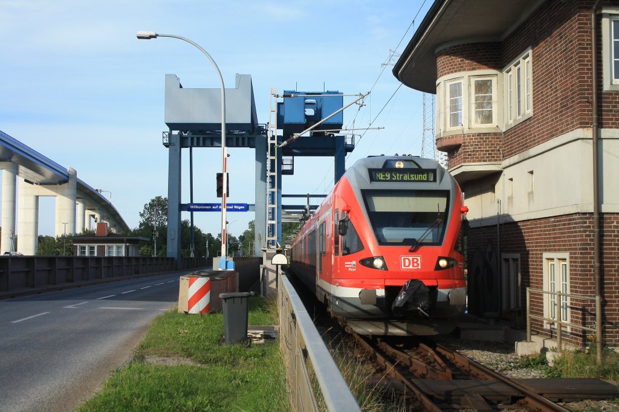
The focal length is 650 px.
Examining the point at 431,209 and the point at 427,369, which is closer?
the point at 427,369

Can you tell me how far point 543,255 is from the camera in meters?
13.2

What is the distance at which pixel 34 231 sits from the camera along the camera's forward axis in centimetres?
6569

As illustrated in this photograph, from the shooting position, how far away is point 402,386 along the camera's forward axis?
28.4ft

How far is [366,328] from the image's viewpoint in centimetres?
1182

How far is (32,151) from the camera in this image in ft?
192

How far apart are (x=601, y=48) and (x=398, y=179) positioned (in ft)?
14.5

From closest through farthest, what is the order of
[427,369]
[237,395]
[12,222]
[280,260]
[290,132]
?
[237,395]
[427,369]
[280,260]
[290,132]
[12,222]

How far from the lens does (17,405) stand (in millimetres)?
6977

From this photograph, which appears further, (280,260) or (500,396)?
(280,260)

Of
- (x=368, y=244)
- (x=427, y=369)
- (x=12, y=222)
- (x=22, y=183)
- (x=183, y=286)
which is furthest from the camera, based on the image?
(x=22, y=183)

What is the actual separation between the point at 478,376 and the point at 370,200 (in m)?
3.76

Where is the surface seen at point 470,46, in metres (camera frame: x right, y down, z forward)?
(4.17, -4.14, 16.78)

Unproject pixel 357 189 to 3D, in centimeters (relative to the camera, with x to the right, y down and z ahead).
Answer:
(89, -30, 1197)

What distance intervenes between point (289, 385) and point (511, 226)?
34.6 ft

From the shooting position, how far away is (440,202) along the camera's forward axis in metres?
12.0

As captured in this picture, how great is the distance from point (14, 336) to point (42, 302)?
8009 mm

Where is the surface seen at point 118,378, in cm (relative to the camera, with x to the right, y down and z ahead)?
(-232, 209, 787)

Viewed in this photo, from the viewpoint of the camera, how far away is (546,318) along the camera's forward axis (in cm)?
1240

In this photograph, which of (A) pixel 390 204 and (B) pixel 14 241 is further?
(B) pixel 14 241

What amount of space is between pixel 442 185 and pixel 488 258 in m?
5.09

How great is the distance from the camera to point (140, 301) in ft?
68.1

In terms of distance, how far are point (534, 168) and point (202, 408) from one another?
976cm
